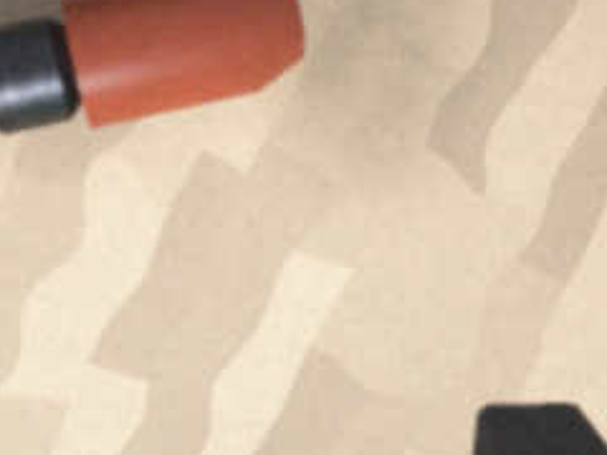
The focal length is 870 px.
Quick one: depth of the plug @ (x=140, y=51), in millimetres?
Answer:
109 millimetres
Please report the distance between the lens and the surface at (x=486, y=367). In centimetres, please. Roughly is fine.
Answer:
15 centimetres
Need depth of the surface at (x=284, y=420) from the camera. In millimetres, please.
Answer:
147 millimetres
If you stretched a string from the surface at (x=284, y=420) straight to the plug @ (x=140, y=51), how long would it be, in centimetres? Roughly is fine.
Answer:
7 centimetres
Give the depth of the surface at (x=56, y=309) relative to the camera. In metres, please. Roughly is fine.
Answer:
0.13 metres
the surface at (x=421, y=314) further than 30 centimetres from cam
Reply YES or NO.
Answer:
NO
